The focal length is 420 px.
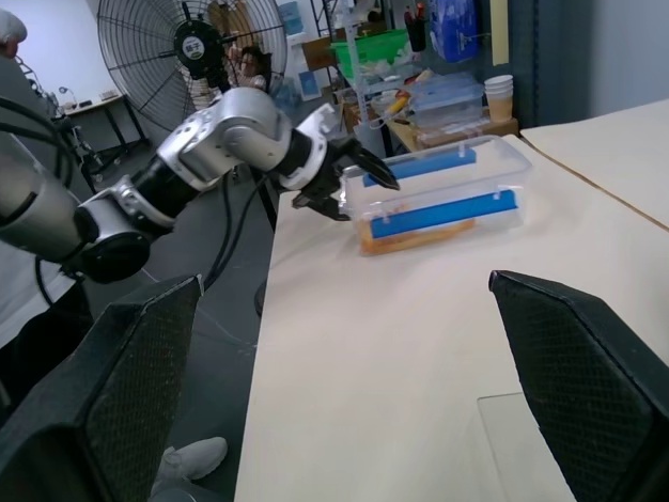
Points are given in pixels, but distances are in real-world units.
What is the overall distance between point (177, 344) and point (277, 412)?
250 millimetres

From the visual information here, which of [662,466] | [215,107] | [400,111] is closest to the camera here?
[662,466]

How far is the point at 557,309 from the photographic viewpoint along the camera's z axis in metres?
0.08

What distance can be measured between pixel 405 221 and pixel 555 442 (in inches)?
14.60

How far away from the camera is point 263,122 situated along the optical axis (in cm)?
37.7

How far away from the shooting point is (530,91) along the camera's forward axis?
92.3cm

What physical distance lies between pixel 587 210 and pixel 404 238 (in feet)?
0.64

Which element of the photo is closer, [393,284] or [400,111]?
[393,284]

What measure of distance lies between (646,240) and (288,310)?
1.113 feet

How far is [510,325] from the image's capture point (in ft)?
0.31

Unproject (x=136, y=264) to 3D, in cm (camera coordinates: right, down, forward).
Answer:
(-19.7, 1.3, 41.4)

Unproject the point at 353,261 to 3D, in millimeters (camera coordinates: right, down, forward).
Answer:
(20, 11, 469)

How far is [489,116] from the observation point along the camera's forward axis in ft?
3.27

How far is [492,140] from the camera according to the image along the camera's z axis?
21.20 inches

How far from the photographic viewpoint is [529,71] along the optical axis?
2.968 feet

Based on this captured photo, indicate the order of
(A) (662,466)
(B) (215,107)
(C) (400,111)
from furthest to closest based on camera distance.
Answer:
(C) (400,111) → (B) (215,107) → (A) (662,466)

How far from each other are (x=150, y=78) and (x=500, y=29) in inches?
33.63

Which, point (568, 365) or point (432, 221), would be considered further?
point (432, 221)

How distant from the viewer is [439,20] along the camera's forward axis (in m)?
1.01

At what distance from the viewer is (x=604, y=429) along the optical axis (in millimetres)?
64

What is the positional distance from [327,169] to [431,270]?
0.15 meters

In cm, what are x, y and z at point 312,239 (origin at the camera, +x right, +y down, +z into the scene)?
(-2.9, -1.4, 53.0)
